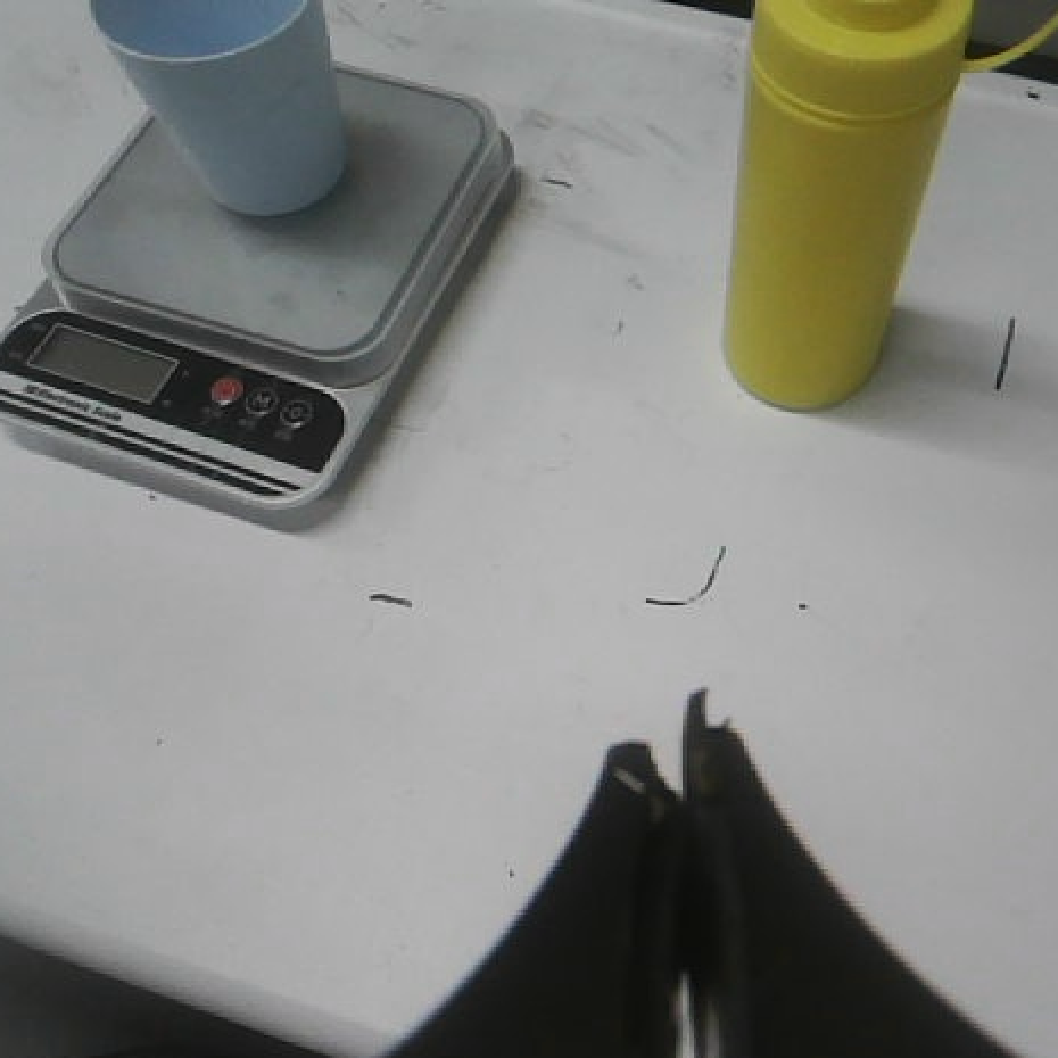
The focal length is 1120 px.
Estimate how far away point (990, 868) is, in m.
0.356
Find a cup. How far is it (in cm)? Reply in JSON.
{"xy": [233, 73], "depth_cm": 36.8}
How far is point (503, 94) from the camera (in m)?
0.529
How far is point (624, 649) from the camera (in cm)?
39.3
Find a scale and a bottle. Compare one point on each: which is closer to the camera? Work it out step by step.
Scale: at (205, 353), depth ≈ 42.7 cm
Bottle: at (854, 78), depth ≈ 30.6 cm
Comparison: 30.6 < 42.7
Closer to the camera: bottle
